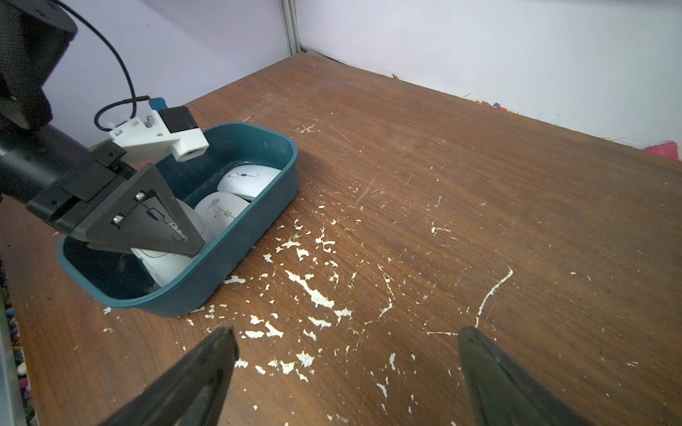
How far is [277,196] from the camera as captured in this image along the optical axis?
0.29 metres

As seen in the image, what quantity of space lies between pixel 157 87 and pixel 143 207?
1.591 ft

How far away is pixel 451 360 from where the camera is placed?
21.4cm

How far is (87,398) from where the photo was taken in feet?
0.68

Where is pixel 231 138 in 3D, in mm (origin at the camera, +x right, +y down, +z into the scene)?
(-162, -99, 356)

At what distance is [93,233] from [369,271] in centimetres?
23.4

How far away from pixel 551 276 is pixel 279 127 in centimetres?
45.8

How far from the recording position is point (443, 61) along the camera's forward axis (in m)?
0.50

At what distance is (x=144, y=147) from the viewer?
224 millimetres

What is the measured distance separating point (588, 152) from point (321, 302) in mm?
477

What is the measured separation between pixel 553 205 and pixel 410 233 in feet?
0.67

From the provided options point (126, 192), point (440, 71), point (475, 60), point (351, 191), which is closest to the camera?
point (126, 192)

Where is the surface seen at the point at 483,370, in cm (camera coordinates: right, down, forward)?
(4.7, 5.0, 7.9)

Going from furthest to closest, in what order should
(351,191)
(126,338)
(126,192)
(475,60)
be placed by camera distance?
1. (475,60)
2. (351,191)
3. (126,338)
4. (126,192)

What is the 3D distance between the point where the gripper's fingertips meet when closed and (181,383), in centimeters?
5.4

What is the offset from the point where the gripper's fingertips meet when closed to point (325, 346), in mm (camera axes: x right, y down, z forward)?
(-15, 70, 130)

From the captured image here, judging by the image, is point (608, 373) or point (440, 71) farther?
point (440, 71)

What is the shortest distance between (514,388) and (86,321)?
369 mm

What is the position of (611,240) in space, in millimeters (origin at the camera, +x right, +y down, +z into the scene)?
(323, 35, 284)

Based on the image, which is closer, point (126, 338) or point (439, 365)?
point (439, 365)

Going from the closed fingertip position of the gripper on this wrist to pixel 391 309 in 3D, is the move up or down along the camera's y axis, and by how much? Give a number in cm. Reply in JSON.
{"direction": "down", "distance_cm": 4.4}

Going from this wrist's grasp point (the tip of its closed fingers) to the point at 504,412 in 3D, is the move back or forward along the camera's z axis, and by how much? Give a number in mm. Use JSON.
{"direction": "back", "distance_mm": 23}

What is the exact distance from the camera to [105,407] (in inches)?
8.04

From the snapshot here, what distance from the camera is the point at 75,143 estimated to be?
0.633 ft

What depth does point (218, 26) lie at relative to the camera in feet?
1.85

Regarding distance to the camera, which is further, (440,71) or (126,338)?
(440,71)

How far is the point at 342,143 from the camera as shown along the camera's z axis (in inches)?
16.73
